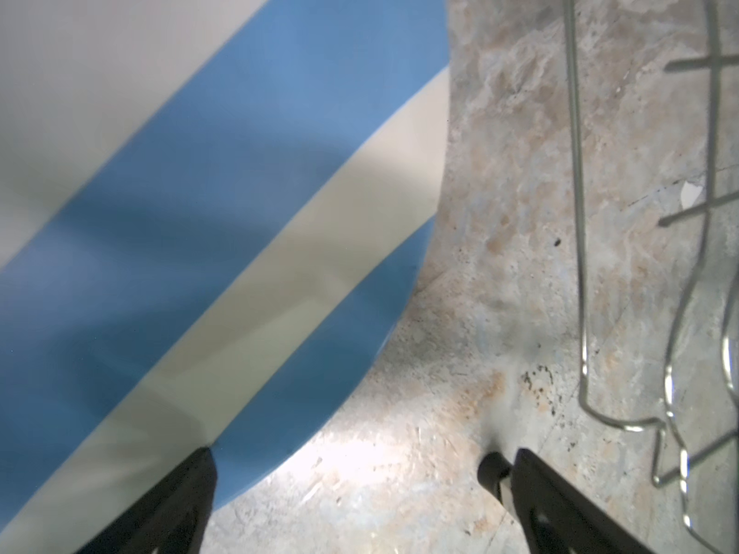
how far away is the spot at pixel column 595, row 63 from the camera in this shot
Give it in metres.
Approx. 0.143 metres
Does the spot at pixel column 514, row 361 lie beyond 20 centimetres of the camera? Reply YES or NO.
NO
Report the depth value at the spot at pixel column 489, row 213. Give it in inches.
Approx. 5.1 inches
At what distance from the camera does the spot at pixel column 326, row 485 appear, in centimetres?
Approx. 11.4 centimetres
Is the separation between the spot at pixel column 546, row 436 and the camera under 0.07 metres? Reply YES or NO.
NO
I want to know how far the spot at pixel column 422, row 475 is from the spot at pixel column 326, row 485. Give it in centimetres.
Approx. 4.2 centimetres
